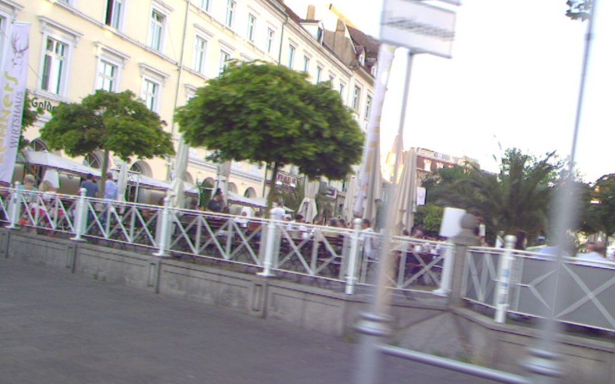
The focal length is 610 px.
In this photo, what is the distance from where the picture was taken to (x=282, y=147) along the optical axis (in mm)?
9981

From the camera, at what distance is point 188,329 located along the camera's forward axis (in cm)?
780

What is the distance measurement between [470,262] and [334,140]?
132 inches

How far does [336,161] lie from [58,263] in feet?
19.6

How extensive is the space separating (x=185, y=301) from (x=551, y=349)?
19.3 ft

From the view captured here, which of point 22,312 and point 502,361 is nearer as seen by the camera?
point 502,361

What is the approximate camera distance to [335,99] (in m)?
10.5

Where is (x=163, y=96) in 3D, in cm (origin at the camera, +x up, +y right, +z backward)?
(469, -729, -3441)

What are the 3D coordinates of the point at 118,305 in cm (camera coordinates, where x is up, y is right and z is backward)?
(-158, -266, -922)

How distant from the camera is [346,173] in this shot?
11.2m

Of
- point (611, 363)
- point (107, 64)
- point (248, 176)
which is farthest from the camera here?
point (248, 176)

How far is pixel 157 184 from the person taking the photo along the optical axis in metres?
28.1

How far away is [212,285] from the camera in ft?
32.4

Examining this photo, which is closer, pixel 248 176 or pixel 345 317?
pixel 345 317

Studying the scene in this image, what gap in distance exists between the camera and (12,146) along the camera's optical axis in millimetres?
15203

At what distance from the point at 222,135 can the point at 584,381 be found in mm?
6729

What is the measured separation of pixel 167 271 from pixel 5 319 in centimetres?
326

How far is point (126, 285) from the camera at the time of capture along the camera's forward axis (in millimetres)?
11257

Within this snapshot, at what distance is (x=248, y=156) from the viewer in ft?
33.3

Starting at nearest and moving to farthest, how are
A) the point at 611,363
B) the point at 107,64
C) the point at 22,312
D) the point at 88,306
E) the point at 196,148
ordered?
the point at 611,363 → the point at 22,312 → the point at 88,306 → the point at 196,148 → the point at 107,64

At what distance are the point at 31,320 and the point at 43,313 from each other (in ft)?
1.50

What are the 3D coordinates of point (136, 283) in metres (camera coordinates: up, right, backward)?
(-1.55, -2.90, -11.08)

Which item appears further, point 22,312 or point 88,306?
point 88,306
